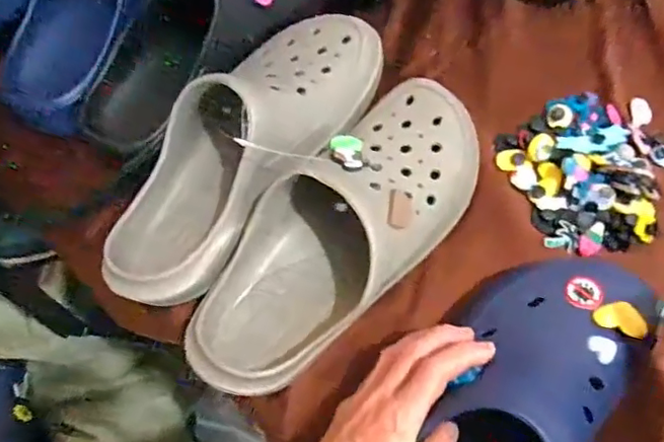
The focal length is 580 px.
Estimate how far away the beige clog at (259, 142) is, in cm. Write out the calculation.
Edges: (352, 16), (110, 289)
Actual size ≈ 29.0 cm
Size in the image = √((352 - 110)² + (289 - 16)²) = 365 px
Depth = focal length × actual size / size in the image = 580 × 29.0 / 365 = 46.1 cm
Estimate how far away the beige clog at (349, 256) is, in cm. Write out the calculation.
Edges: (191, 369), (467, 111)
Actual size ≈ 27.9 cm
Size in the image = √((467 - 191)² + (369 - 111)²) = 378 px
Depth = focal length × actual size / size in the image = 580 × 27.9 / 378 = 42.8 cm
